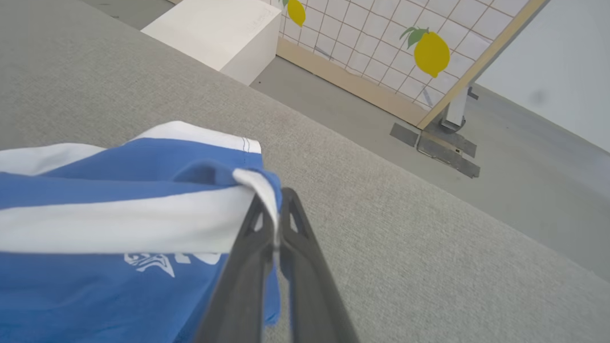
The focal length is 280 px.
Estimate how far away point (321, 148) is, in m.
0.28
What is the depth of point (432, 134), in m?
0.77
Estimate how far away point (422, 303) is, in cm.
21.5
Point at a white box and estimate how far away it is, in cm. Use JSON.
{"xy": [220, 26], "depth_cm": 66.8}
